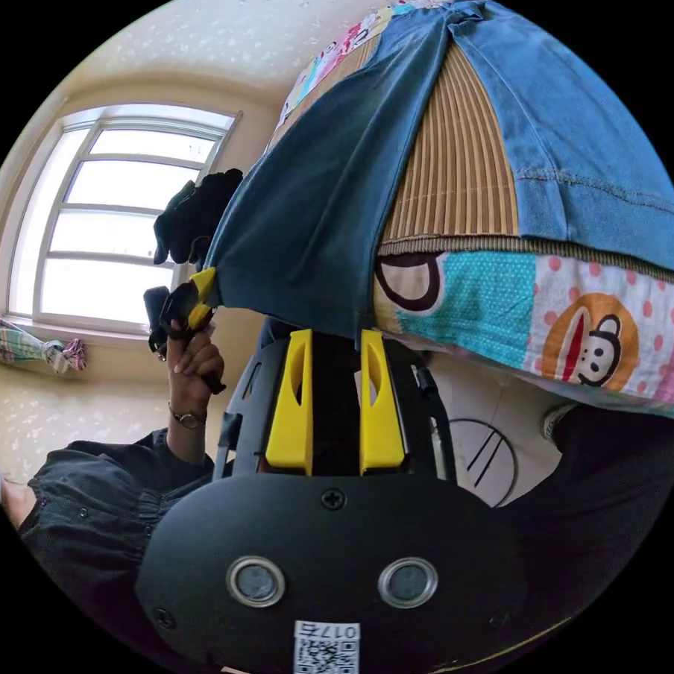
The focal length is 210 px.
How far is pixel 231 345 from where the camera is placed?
4.553 ft

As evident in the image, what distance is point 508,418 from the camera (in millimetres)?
495

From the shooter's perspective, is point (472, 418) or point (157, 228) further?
point (472, 418)

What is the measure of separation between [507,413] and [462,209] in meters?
0.67

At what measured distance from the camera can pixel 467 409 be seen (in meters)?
0.62

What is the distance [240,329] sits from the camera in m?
1.39

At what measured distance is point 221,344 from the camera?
4.439ft

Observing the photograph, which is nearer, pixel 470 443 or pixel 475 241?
pixel 475 241

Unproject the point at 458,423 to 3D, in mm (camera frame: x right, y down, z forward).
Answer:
(433, 301, 633)

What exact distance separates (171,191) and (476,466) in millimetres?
2400

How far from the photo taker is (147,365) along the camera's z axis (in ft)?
3.79

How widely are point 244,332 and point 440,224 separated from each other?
58.15 inches

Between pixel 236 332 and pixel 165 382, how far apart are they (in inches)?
28.37

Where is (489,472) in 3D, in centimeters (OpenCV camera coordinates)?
(50.0, 43.5, 48.8)

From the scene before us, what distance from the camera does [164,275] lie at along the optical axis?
1.21 m

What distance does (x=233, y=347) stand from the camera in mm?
1400

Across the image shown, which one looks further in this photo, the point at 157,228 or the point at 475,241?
the point at 157,228

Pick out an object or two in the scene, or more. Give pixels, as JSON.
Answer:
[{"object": "bed", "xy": [460, 302]}, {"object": "light blue jeans", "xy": [501, 112]}]
